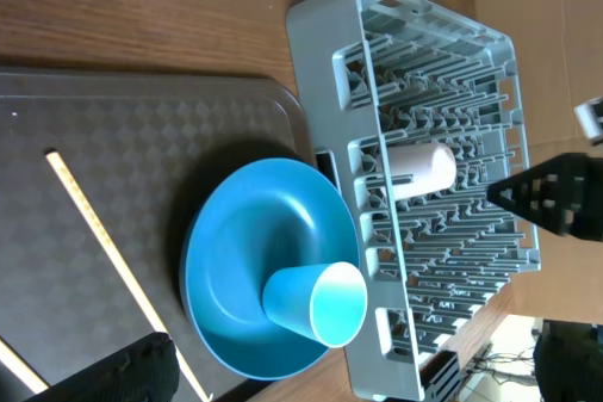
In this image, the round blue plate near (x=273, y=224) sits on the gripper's left.
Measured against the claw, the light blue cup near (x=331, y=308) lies left.
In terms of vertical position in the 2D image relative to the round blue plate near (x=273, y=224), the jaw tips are further down.
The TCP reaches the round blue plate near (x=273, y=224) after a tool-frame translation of 8.4 cm left, 11.4 cm down and 28.6 cm forward.
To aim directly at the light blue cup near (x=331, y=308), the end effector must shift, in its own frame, down.
